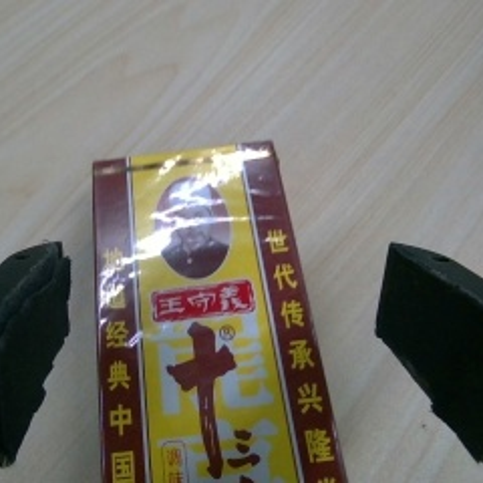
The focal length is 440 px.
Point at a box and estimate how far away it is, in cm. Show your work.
Pixel: (216, 413)
Endpoints: (98, 323), (307, 312)
Apparent size = √((307 - 98)² + (323 - 312)²) = 209 px
Real size ≈ 5.6 cm
Depth = focal length × real size / apparent size = 440 × 5.6 / 209 = 11.8 cm
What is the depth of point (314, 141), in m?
0.167
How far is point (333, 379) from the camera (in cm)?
13.4
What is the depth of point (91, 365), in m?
0.139
